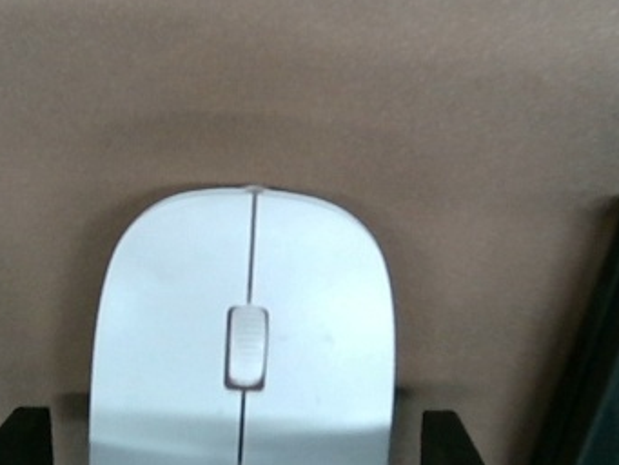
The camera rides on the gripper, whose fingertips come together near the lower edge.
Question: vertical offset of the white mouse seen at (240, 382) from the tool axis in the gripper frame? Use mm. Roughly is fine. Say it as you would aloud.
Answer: Up by thirty-two millimetres.

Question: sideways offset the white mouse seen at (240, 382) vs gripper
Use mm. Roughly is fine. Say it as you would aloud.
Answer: Right by four millimetres.

